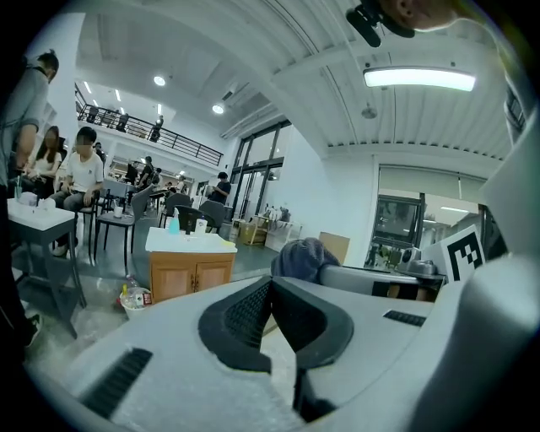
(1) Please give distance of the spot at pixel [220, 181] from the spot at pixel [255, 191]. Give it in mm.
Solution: ~1915 millimeters
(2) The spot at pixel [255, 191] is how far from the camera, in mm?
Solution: The camera is 4852 millimeters from the spot at pixel [255, 191].
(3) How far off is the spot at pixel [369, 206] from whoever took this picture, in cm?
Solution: Close to 201.1 centimeters.
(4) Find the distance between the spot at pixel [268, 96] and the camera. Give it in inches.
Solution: Estimated at 55.5 inches.
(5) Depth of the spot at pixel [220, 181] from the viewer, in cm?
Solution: Maybe 306.9 centimeters.
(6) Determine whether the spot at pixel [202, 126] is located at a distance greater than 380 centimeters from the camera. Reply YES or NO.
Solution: YES
